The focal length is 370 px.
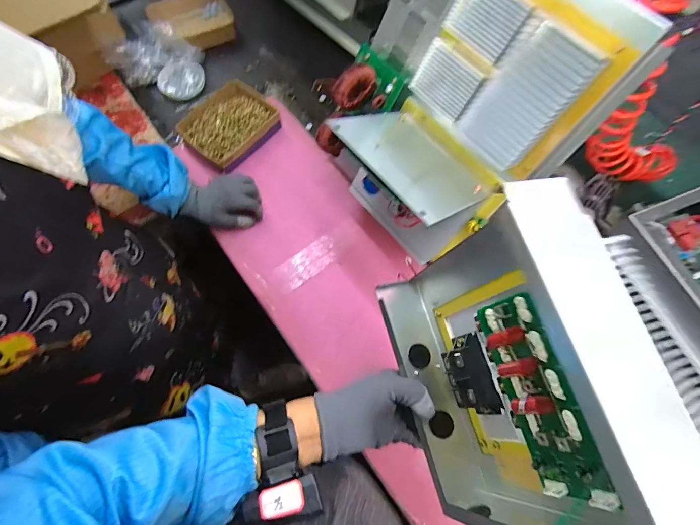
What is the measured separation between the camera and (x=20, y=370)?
41.2 cm

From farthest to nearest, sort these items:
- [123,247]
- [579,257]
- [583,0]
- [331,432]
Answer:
[123,247], [583,0], [331,432], [579,257]

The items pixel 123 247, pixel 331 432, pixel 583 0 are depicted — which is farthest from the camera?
pixel 123 247

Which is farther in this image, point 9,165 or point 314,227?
point 314,227

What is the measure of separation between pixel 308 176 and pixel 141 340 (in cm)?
41.5

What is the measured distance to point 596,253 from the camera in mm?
250

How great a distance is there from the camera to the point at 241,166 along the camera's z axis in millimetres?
758

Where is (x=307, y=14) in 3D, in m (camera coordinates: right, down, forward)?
(-0.101, -0.586, 0.885)

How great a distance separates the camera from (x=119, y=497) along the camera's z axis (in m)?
0.277

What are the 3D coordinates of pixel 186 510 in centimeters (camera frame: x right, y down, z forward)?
(-13.6, 20.6, 31.1)

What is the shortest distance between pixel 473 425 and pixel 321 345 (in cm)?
29.3

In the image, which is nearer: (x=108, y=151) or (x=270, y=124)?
(x=108, y=151)

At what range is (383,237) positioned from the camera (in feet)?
2.265

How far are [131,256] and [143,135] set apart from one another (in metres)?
0.355

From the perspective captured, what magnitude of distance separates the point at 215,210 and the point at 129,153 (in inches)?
6.21

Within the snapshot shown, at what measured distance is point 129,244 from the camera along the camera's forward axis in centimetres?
54.9

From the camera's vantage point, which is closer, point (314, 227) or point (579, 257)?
point (579, 257)

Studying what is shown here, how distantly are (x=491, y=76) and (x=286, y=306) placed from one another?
45.6cm

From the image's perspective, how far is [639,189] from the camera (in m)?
0.806

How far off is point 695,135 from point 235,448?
1.363 m

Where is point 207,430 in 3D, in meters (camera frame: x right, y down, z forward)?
(-0.123, 0.144, 0.322)

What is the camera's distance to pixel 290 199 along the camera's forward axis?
73.3cm

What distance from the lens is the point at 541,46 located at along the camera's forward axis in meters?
0.409
